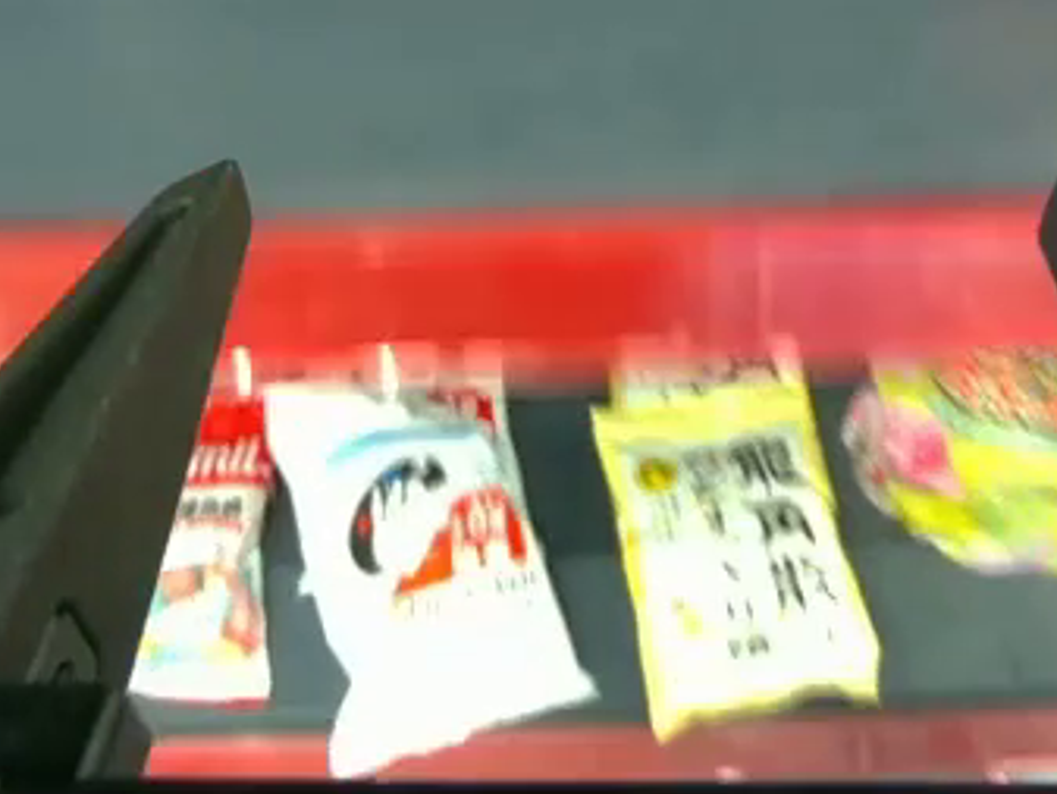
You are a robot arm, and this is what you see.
The true length of the yellow packet near (741, 575), not its pixel size, is eighteen centimetres.
For the yellow packet near (741, 575), the width is eleven centimetres.
The distance between the lens and the yellow packet near (741, 575) is fifty-five centimetres.
